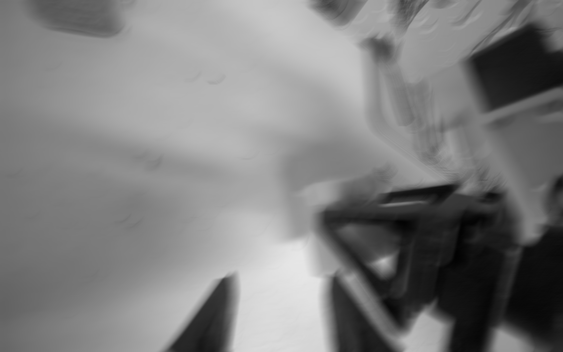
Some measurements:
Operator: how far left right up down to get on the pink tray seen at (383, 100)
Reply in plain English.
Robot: 222 mm to the right and 25 mm up to line up with the pink tray seen at (383, 100).
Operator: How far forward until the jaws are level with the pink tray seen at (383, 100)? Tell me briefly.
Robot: Still 381 mm.
